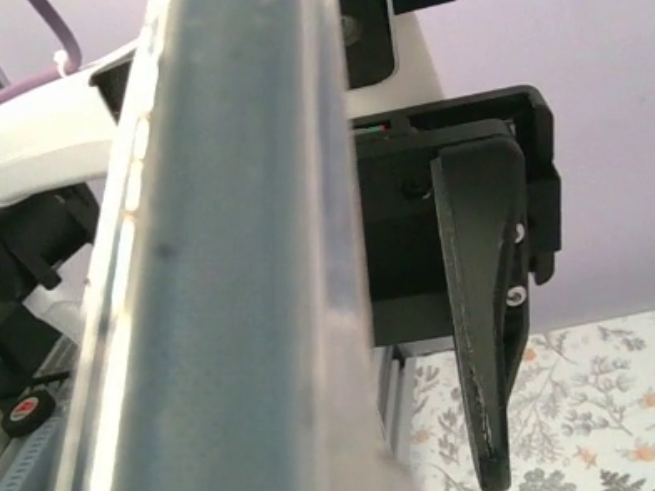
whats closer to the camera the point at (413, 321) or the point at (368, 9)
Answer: The point at (368, 9).
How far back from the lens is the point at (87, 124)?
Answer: 35.7cm.
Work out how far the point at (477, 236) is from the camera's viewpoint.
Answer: 16.7cm.
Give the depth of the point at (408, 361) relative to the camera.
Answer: 79.9cm.
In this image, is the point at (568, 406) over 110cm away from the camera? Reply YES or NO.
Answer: NO.
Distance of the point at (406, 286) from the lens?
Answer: 21.2cm.
